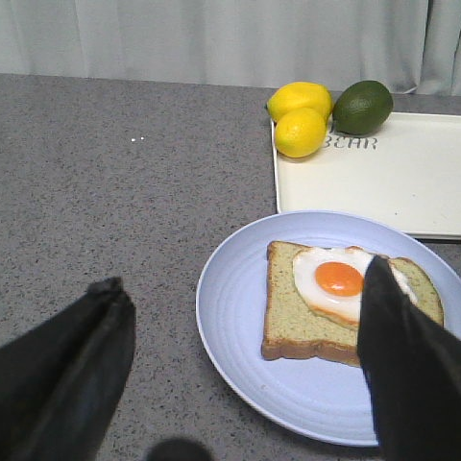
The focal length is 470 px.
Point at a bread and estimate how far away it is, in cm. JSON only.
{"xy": [296, 333], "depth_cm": 35.4}
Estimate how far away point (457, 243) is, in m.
0.48
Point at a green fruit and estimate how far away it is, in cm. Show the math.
Pixel: (364, 106)
Opposite edges: (340, 130), (384, 86)
Apparent size = √((384 − 340)² + (130 − 86)²) = 62 px
True size ≈ 8.0 cm
Distance = focal length × true size / apparent size = 470 × 8.0 / 62 = 60.6 cm
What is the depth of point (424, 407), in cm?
8.5
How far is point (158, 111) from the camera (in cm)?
66.9
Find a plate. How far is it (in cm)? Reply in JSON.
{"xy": [317, 398], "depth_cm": 34.2}
